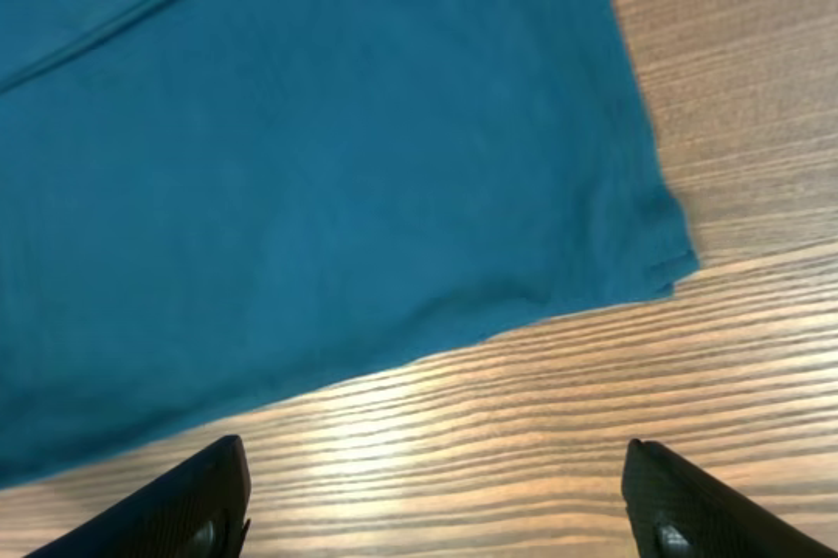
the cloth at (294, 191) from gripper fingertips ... 19.5cm
